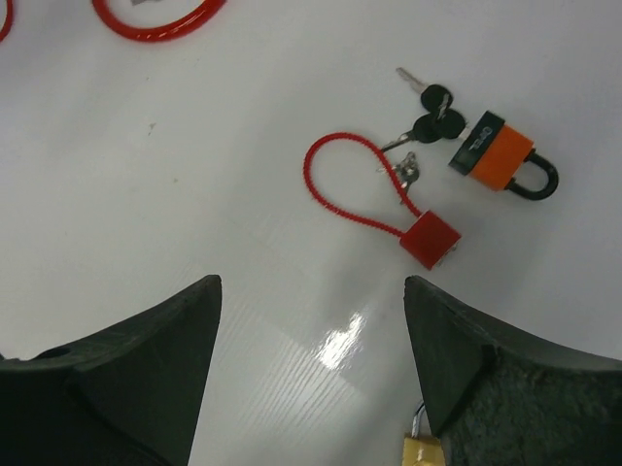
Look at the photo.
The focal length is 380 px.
Q: Measure longest side of the padlock at (493, 152). I need it in inches. No need to be exact.
A: 3 in.
Q: Could you estimate how far the padlock at (493, 152) is from the camera? I need it in inches. No need to be exact.
A: 11 in.
Q: How far is the key at (437, 99) from me, looking through this camera? I need it in inches. No need to be exact.
A: 12 in.
Q: Planning a pinch grasp: is the padlock at (493, 152) narrower than the 2.3 in finger gap?
A: Yes.
